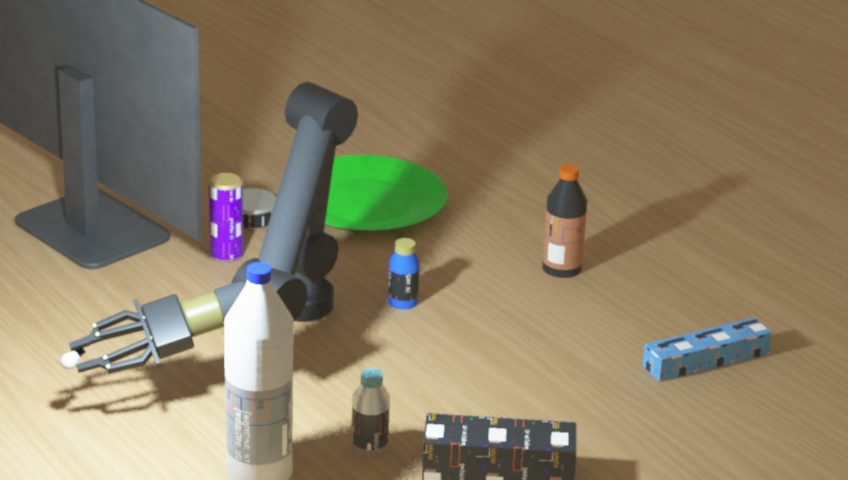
In this picture, how far from the camera is the bottle located at (565, 226)? [m] Just the number.
3.25

How far back from the lens is the box located at (706, 349)? [m] Just the number.
3.05

Depth estimate for the surface at (68, 222), please. [m] Just the number.
3.36

Measure the straight-line distance from the bottle located at (565, 226) to the box located at (706, 349). [m] Just the number.
0.33

Find the depth of the can located at (226, 217). [m] Just the number.
3.25

